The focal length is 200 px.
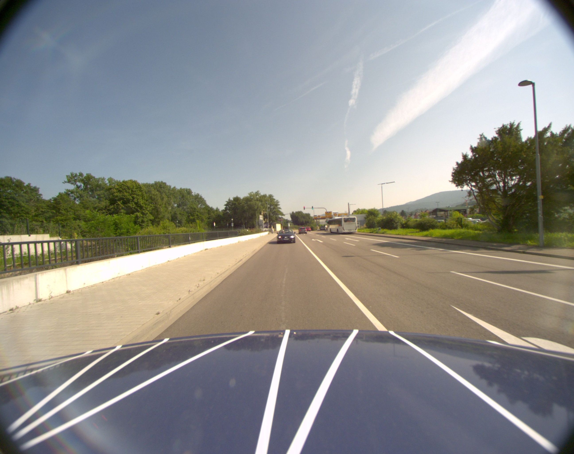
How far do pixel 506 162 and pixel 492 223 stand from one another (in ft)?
15.7

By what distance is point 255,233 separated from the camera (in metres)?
34.4

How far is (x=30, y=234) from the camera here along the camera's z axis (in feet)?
47.4

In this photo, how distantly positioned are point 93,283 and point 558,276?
1338 cm

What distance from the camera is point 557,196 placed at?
11711mm

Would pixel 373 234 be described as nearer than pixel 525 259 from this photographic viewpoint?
No

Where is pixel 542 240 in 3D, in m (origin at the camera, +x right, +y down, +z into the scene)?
(12.32, 0.54, 9.77)

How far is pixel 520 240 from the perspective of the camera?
1121cm

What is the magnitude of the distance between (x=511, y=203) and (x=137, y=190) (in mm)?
78316

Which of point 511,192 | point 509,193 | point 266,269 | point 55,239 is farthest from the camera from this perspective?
point 55,239

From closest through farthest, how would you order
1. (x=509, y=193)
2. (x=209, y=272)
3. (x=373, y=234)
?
(x=209, y=272) < (x=509, y=193) < (x=373, y=234)

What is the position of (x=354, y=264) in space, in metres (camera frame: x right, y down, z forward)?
(2.85, 1.49, 8.64)

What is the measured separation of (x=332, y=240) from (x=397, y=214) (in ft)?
51.5

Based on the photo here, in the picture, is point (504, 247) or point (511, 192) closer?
point (504, 247)

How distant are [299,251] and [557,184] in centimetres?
1576

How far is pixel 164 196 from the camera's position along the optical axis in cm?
6864

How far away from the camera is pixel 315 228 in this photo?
240 feet

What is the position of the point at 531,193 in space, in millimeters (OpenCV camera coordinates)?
(14598, -2131, 12072)

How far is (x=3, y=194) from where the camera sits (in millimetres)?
36991

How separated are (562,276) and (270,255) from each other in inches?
433

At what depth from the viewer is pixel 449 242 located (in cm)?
1480

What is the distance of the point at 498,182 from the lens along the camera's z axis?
530 inches

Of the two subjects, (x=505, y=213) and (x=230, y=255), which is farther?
(x=505, y=213)
